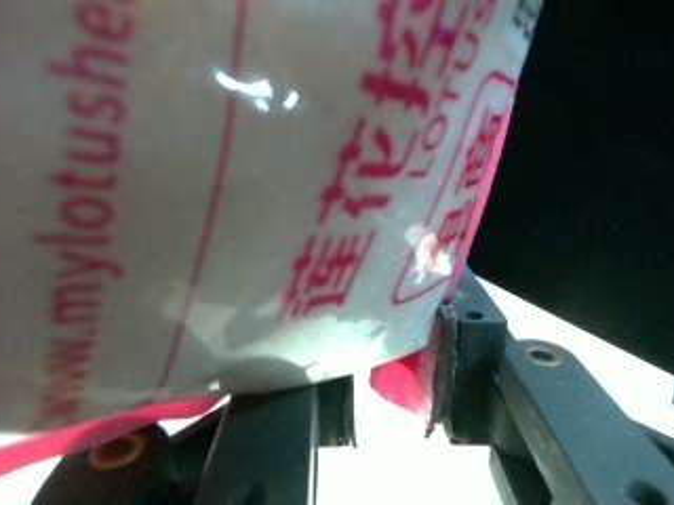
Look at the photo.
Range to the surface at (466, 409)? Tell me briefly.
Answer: It's roughly 8.0 cm from the lens.
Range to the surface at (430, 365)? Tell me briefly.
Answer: It's roughly 8.2 cm from the lens.
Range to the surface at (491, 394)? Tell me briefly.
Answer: It's roughly 7.7 cm from the lens.
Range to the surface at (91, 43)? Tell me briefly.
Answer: It's roughly 3.4 cm from the lens.
